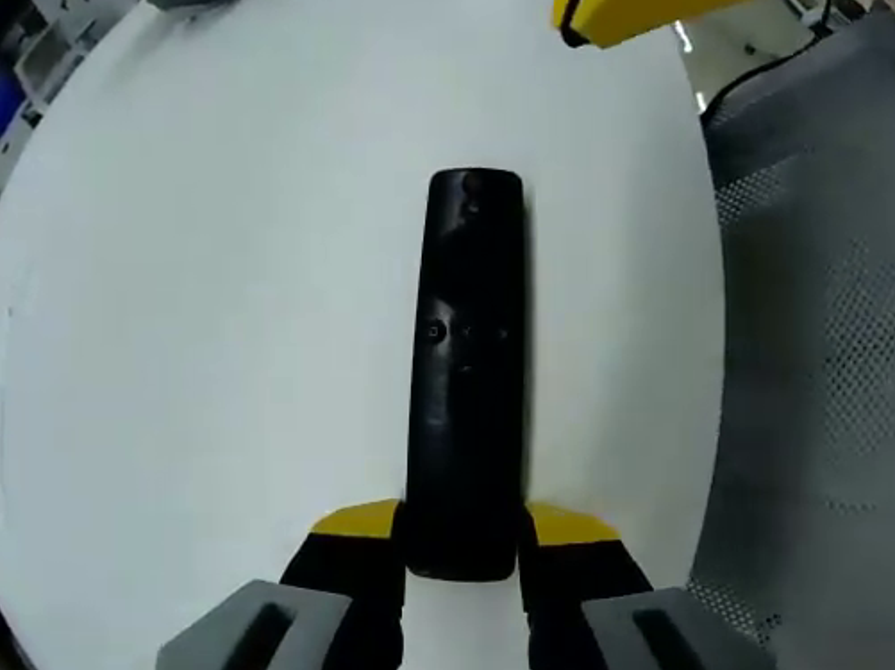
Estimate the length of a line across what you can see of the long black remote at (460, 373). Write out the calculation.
True span ≈ 3.6 cm
Edges: (414, 373), (524, 375)
Apparent span = √((524 - 414)² + (375 - 373)²) = 110 px
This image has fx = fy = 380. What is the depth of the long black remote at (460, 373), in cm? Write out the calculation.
Depth = focal length · true span / apparent span = 380 · 3.6 / 110 = 12.4 cm
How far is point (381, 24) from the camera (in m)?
0.198
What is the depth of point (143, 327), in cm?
14.7
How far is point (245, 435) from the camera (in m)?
0.132
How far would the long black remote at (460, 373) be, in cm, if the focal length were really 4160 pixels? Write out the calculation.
Depth = focal length · true span / apparent span = 4160 · 3.6 / 110 = 136.1 cm
